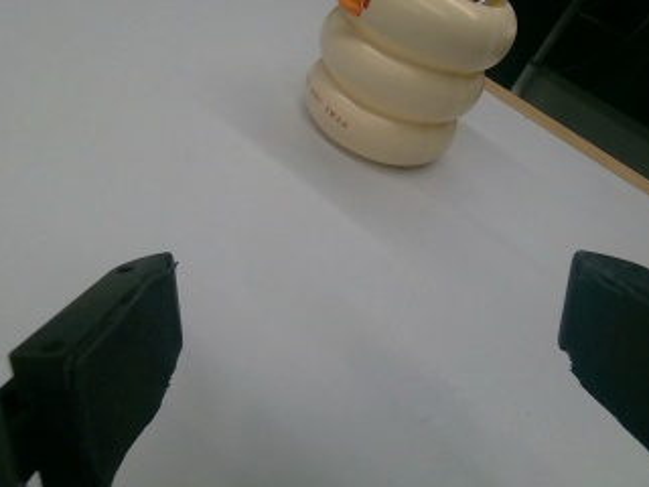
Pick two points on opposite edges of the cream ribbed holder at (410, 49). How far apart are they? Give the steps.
Physical size ~ 10.3 cm
Opposite edges: (307, 83), (483, 83)
Apparent size = 483 - 307 = 176 px
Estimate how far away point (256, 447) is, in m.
0.14
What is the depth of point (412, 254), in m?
0.23
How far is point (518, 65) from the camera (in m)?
1.55
